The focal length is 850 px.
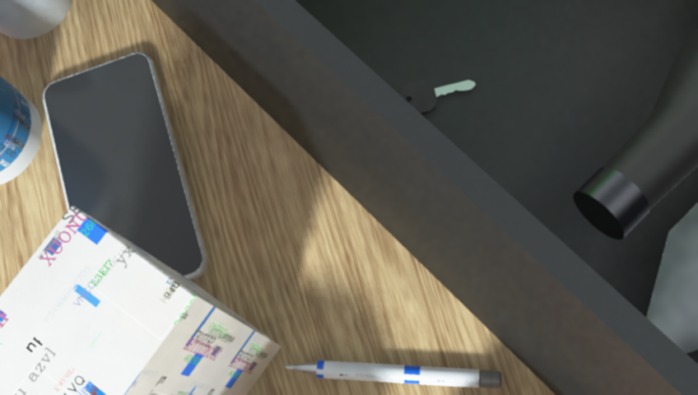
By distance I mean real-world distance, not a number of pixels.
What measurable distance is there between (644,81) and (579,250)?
0.370 feet

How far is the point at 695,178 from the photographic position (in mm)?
491

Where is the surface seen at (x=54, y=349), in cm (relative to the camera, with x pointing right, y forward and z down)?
(-11.7, 33.7, 6.0)

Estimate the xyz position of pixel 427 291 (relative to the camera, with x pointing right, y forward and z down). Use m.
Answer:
(0.046, 0.494, 0.055)

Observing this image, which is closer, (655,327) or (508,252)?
(655,327)

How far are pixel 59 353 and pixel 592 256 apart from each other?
295mm

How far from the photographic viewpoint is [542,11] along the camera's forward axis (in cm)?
53.3

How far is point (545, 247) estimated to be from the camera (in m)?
0.27

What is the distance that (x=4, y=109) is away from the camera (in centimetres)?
51.0

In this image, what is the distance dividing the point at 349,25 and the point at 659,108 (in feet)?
0.72

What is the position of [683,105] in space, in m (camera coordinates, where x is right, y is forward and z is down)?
(0.152, 0.386, -0.042)

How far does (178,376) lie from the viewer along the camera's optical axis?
372mm

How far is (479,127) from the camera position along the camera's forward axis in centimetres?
51.6

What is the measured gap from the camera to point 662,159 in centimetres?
38.1

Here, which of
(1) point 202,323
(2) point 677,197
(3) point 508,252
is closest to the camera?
(3) point 508,252

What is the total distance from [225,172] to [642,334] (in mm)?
324

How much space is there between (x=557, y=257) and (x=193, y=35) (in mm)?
334

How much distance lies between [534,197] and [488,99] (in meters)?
0.07

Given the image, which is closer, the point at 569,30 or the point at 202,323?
the point at 202,323

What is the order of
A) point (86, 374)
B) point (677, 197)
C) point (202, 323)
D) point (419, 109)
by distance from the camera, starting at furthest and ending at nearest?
point (419, 109) > point (677, 197) > point (202, 323) > point (86, 374)

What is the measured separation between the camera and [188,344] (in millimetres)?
361

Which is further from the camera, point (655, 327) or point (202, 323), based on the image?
point (202, 323)

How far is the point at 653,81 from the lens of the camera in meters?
0.51
